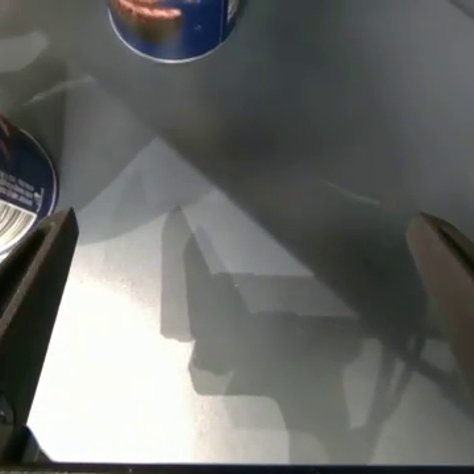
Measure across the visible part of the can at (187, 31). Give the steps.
Actual size ≈ 5.9 cm
Endpoints: (116, 31), (231, 31)
Size in pixels = 231 − 116 = 115 px
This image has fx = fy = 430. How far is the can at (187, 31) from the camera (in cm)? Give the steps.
Depth = focal length × actual size / size in pixels = 430 × 5.9 / 115 = 22.1 cm
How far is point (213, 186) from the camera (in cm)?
21.6
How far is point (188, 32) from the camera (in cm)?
20.6
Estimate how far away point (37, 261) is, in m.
0.096
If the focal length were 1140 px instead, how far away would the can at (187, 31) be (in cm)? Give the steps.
Depth = focal length × actual size / size in pixels = 1140 × 5.9 / 115 = 58.5 cm
